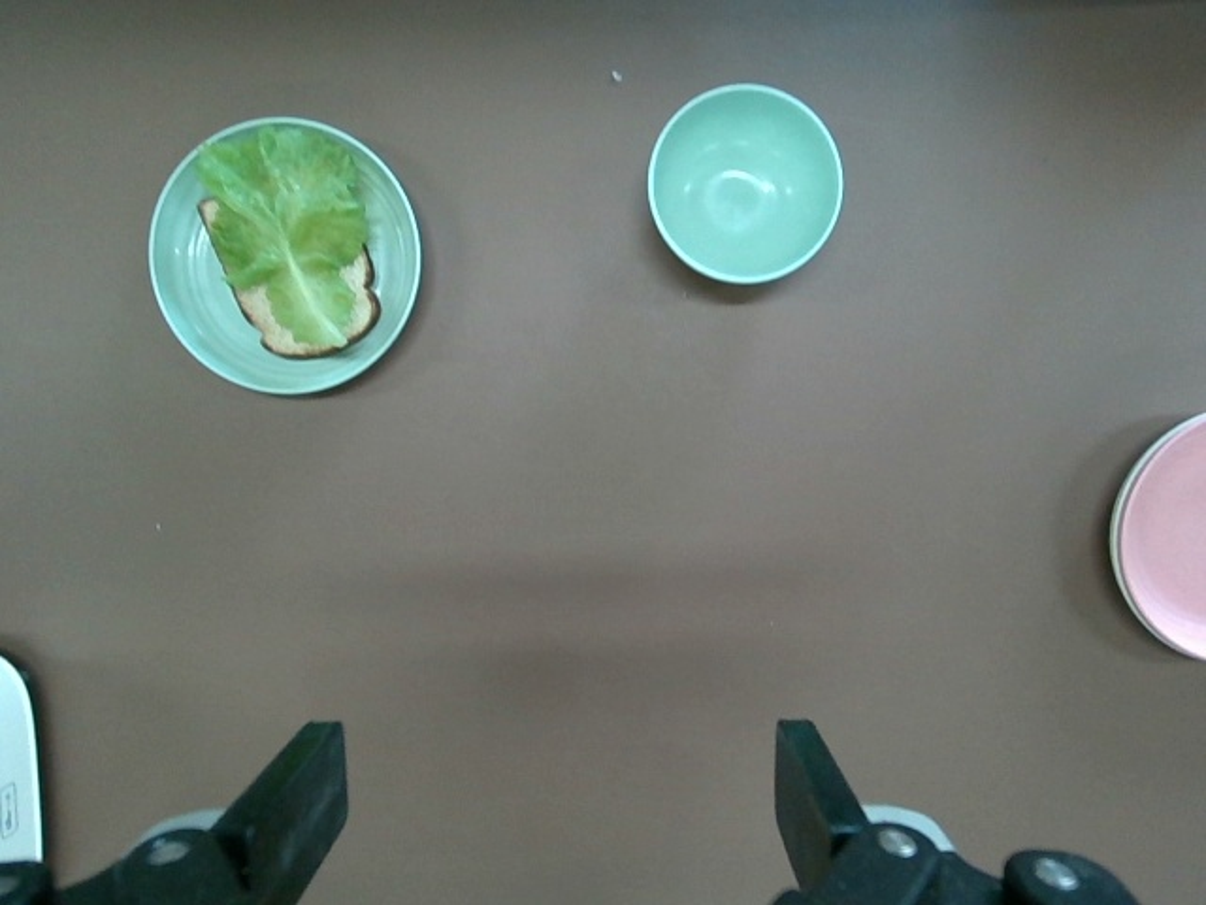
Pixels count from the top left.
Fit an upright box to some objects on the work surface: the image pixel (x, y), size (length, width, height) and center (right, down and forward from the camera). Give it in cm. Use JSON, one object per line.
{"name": "green bowl", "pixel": [747, 185], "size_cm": [13.2, 13.1, 4.2], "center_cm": [10.1, -19.2, 53.5]}
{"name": "green plate", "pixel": [193, 295], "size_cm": [20.3, 19.5, 2.0], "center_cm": [-23.7, -14.6, 55.2]}

